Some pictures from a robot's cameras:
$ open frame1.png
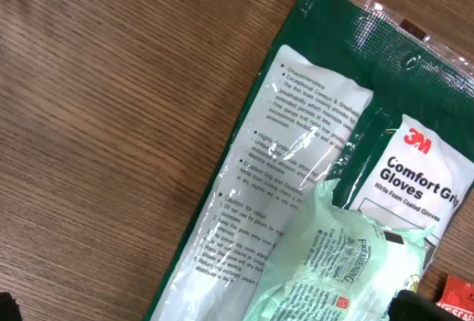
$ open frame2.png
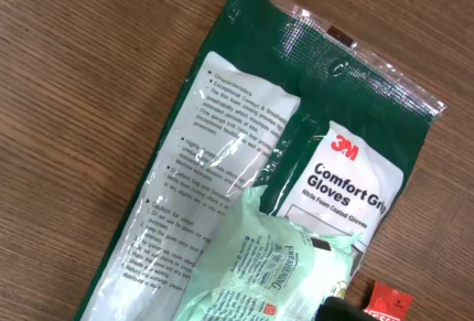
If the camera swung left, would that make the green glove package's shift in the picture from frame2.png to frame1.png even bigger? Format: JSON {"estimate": "yes"}
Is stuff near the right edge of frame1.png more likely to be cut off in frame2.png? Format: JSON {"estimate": "no"}
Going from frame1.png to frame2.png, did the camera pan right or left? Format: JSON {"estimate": "right"}
